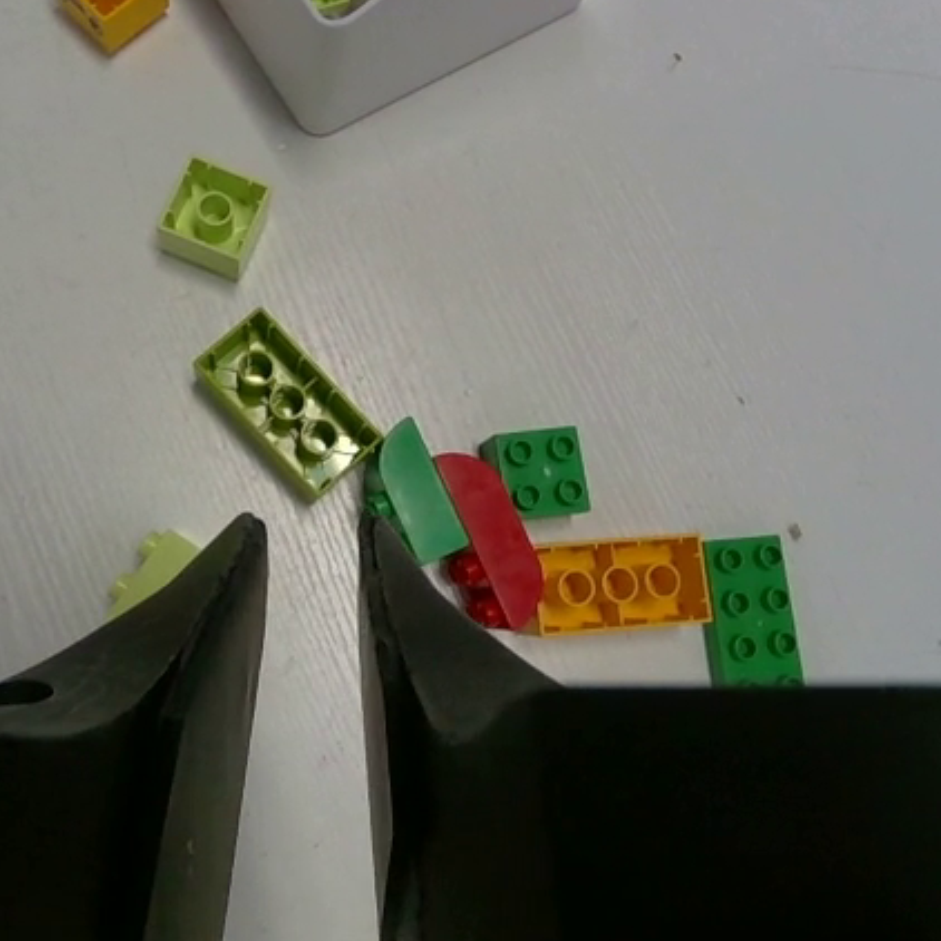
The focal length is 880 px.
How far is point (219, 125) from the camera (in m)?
0.344
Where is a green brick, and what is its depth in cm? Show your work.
Location: (752, 638)
Edges: (714, 616), (792, 608)
Size in the image = √((792 - 714)² + (616 - 608)²) = 78 px
True size ≈ 2.9 cm
Depth = focal length · true size / size in the image = 880 · 2.9 / 78 = 32.7 cm
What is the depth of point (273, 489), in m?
0.318
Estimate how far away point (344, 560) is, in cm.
31.7
